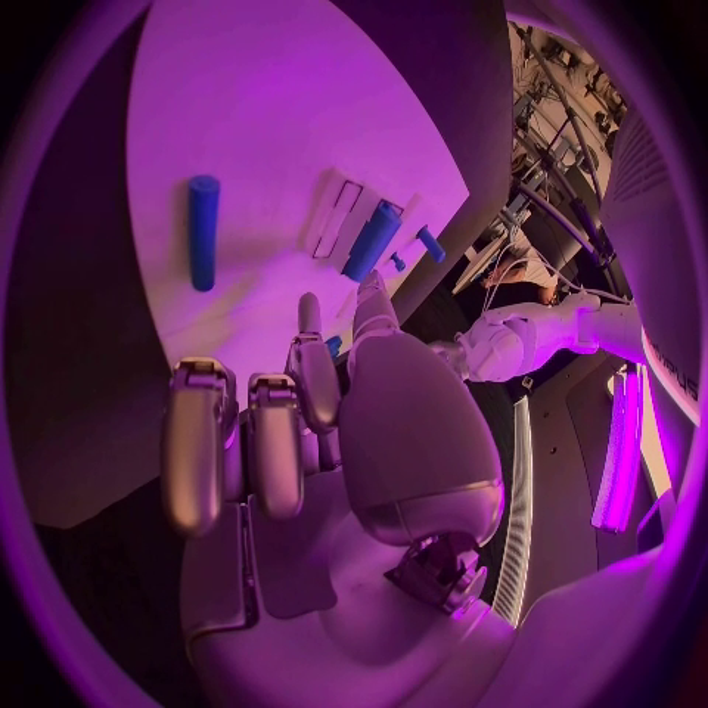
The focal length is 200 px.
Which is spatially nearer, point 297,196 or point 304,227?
point 297,196

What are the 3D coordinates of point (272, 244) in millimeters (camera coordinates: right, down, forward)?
(-53, -60, 123)

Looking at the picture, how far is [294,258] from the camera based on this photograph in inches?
5.85

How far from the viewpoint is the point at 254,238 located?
0.359ft

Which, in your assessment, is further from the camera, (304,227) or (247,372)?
(247,372)

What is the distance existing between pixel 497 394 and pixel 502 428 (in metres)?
0.34

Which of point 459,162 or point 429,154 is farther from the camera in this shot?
point 459,162

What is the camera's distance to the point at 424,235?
0.24m

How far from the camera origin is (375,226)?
143 mm

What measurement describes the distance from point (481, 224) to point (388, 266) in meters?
0.43

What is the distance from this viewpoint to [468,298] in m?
2.12

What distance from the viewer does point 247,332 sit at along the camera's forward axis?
17.5cm

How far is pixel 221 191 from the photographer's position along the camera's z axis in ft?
0.24

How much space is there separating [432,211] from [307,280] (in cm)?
18.9

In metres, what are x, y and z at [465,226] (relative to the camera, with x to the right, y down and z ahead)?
(0.268, -0.232, 0.372)

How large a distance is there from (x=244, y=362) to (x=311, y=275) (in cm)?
11.2

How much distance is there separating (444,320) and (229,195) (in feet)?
7.57

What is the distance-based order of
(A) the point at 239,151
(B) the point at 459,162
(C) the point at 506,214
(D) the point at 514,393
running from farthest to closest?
(D) the point at 514,393
(C) the point at 506,214
(B) the point at 459,162
(A) the point at 239,151

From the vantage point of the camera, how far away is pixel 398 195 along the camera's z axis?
0.17 m

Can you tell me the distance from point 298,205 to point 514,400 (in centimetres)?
312.8

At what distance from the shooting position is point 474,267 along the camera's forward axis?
138.4 centimetres

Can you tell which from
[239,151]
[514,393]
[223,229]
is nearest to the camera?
[239,151]

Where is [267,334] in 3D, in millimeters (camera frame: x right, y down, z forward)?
(-87, -16, 203)
